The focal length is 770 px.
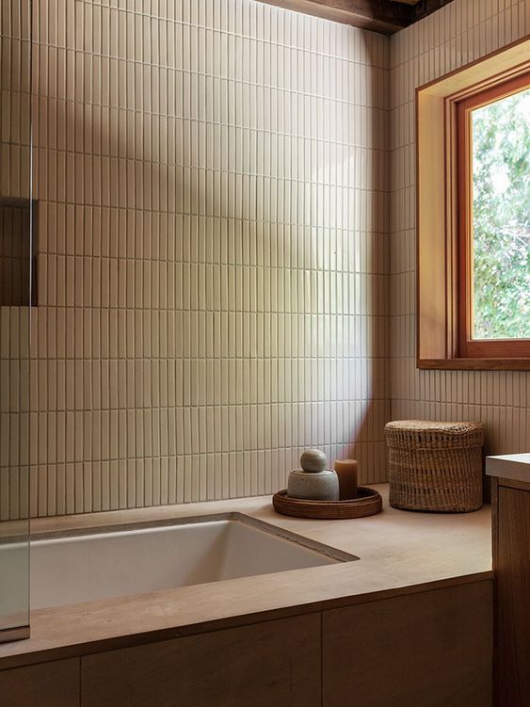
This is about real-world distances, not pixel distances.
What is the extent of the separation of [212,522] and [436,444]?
646mm

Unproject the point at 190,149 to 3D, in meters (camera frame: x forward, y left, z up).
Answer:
(2.23, 0.21, 0.59)

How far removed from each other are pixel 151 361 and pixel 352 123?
1.04 metres

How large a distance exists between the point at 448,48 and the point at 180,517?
1.60 meters

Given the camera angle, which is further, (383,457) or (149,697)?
(383,457)

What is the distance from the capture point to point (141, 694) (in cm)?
122

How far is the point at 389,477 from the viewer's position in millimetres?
2232

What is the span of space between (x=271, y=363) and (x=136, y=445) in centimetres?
48

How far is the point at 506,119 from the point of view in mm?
2293

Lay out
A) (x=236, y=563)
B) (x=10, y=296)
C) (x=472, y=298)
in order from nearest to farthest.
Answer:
(x=10, y=296), (x=236, y=563), (x=472, y=298)

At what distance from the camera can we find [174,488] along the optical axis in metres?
2.21

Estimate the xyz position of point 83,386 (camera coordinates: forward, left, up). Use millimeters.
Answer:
(2072, 486, -88)

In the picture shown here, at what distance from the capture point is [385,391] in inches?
101

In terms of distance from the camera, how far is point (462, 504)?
213 centimetres

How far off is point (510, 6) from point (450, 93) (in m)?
0.35

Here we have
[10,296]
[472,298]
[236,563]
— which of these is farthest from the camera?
[472,298]

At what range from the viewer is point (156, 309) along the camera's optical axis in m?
2.17

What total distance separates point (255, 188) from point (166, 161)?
0.29 m

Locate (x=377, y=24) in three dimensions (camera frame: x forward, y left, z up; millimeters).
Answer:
(2492, -360, 1060)

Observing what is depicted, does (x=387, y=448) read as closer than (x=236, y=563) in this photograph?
No

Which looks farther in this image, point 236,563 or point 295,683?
point 236,563

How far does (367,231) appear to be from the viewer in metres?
2.54

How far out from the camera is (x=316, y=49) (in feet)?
8.00
